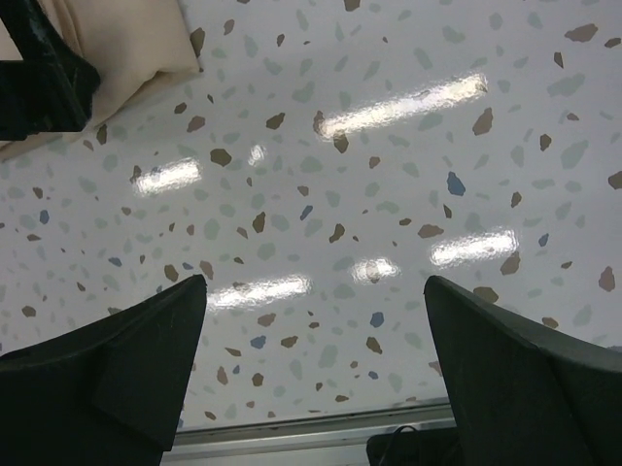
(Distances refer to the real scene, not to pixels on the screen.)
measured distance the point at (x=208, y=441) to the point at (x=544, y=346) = 42.9 centimetres
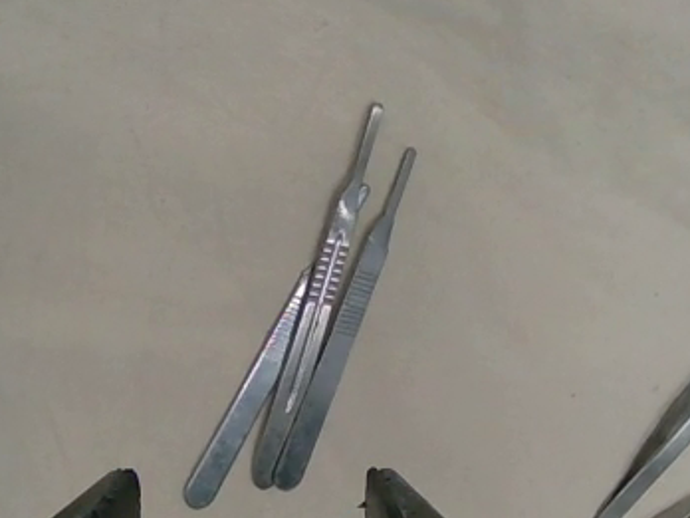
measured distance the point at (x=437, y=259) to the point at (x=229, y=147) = 8.1 centimetres
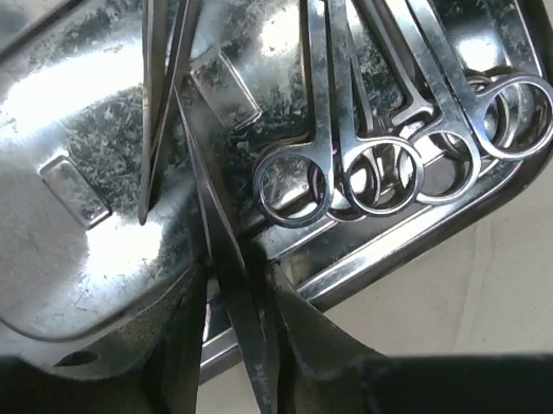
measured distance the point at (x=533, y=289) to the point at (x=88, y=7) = 18.9 centimetres
